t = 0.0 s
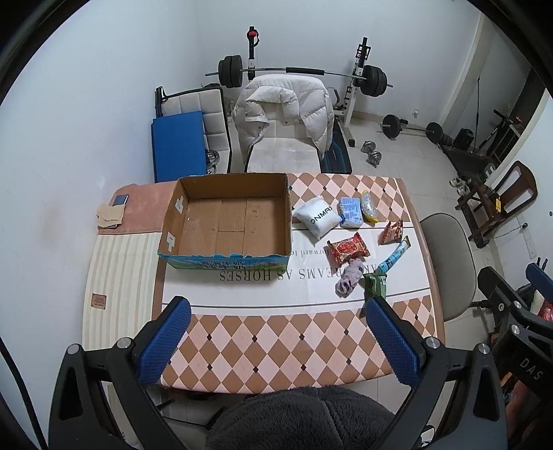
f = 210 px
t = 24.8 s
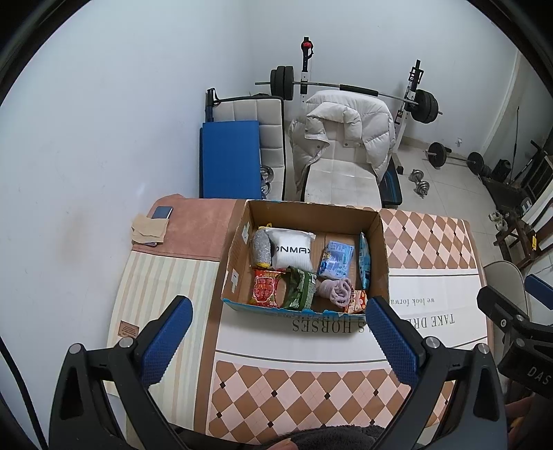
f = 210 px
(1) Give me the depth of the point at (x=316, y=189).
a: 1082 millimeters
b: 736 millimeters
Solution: a
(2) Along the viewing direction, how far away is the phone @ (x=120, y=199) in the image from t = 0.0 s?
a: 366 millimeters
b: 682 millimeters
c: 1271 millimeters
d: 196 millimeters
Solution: b
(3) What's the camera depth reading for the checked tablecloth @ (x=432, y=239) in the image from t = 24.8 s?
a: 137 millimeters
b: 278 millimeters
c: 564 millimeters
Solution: c
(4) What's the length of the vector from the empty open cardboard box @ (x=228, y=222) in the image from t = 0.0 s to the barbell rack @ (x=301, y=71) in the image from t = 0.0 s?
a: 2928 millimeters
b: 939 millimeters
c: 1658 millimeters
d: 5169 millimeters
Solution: c
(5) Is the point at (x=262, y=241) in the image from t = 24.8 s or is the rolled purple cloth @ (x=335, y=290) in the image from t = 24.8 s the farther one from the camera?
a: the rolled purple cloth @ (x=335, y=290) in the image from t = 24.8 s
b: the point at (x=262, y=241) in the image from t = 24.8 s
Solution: b
